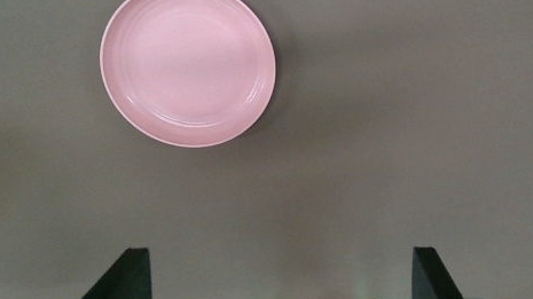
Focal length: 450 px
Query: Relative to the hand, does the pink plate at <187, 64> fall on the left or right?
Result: left
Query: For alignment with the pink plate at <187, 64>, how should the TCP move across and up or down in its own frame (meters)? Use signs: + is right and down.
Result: [-0.14, -0.06]
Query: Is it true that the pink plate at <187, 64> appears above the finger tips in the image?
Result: yes
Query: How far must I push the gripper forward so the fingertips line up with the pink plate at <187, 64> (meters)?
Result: 0.37
